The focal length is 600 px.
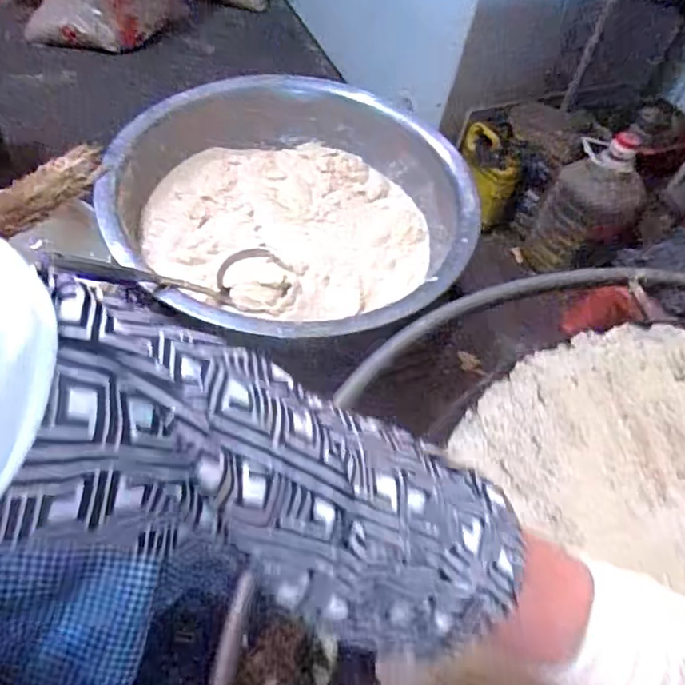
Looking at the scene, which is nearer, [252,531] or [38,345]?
[38,345]

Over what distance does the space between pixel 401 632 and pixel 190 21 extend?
1933 mm

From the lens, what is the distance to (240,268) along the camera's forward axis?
2.775 feet

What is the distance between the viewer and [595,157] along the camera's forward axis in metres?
1.132

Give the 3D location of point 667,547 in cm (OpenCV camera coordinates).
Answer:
(22.4, 13.8, 45.6)

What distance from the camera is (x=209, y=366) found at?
0.783ft

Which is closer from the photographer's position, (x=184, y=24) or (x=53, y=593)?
(x=53, y=593)

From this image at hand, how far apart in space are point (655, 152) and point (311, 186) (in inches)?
25.31

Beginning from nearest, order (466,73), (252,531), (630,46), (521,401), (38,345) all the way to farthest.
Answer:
(38,345), (252,531), (521,401), (630,46), (466,73)

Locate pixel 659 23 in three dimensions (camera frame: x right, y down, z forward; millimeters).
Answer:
(589, -598, 1094)

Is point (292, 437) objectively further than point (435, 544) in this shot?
No

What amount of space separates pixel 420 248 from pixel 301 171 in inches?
9.39

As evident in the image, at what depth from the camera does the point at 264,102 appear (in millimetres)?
1013

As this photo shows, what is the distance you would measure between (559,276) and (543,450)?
0.218 metres

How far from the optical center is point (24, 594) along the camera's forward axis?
434 millimetres

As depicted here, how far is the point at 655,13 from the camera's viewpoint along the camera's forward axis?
1.075 m

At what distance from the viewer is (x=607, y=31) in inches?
44.28

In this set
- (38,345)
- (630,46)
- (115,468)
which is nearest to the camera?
(38,345)

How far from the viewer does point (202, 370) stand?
236mm

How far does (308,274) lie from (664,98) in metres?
0.921

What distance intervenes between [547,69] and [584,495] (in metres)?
1.079

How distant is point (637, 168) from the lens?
44.51 inches

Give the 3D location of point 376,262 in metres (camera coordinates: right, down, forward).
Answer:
(0.049, -0.122, 0.887)
